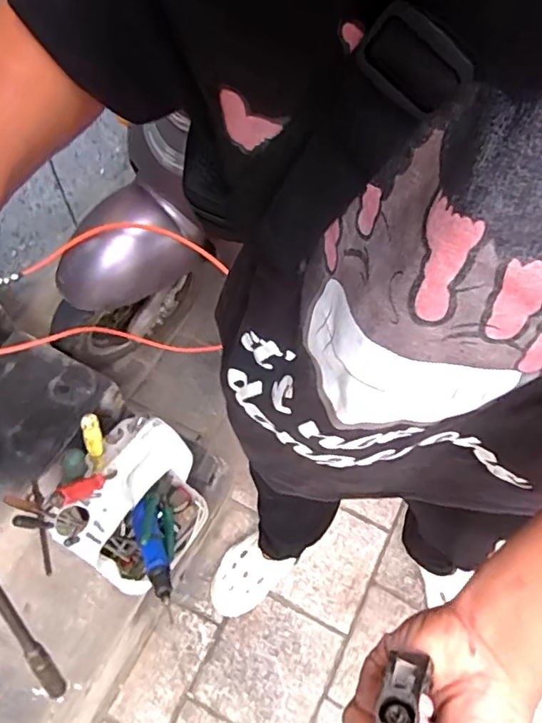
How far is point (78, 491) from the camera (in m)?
0.769
